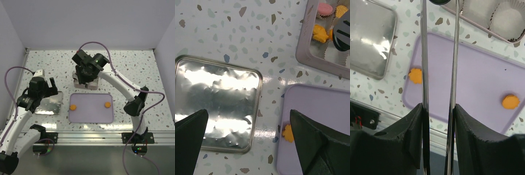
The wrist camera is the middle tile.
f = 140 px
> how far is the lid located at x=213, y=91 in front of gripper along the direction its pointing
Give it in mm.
117 mm
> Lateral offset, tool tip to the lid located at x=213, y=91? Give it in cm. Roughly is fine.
8 cm left
